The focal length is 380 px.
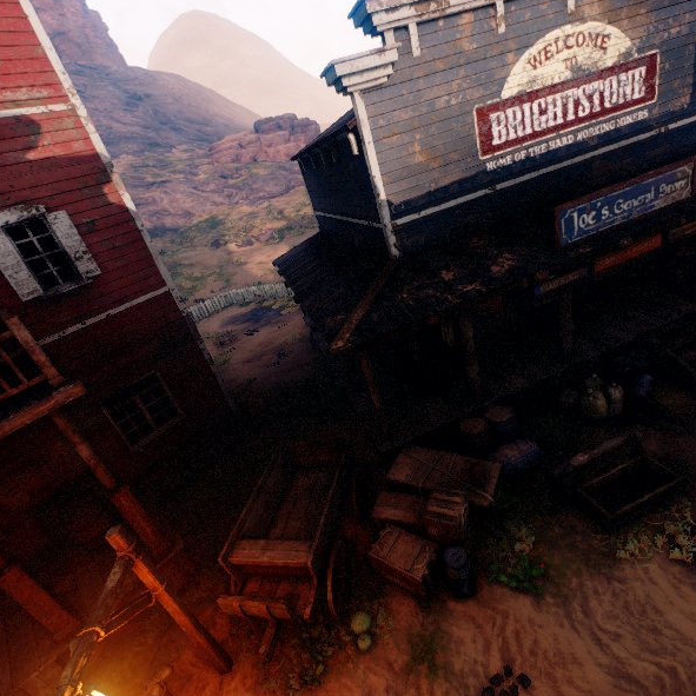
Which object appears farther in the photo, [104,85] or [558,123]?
[104,85]

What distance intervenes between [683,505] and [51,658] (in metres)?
10.6

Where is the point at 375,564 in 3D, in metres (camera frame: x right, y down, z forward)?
(0.48, 3.77, 6.63)

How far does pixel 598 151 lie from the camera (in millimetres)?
9041

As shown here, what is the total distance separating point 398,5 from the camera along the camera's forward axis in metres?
6.59

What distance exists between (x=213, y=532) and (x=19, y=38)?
34.6 feet

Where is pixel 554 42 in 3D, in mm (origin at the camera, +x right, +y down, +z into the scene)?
(4410, -6528, 7844)

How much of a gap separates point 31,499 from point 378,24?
1165 centimetres

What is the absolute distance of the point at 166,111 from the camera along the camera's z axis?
2454 inches

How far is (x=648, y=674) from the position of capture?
15.4 feet

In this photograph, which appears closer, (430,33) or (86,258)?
(430,33)

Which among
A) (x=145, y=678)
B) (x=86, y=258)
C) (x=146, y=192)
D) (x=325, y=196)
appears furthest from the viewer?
(x=146, y=192)

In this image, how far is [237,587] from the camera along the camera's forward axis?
20.5ft

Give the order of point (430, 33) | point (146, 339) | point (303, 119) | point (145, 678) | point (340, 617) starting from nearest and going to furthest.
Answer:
point (340, 617) → point (145, 678) → point (430, 33) → point (146, 339) → point (303, 119)

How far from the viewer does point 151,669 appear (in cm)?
648

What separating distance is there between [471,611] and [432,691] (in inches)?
46.4

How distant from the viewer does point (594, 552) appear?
6080 mm

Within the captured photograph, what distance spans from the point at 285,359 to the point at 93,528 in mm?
9093

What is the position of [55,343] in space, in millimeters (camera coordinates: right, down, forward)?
(-6122, -110, 8041)

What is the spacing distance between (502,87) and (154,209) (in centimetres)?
4283

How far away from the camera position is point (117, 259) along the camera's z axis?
861 centimetres

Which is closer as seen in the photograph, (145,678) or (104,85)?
(145,678)

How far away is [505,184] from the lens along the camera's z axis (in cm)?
869
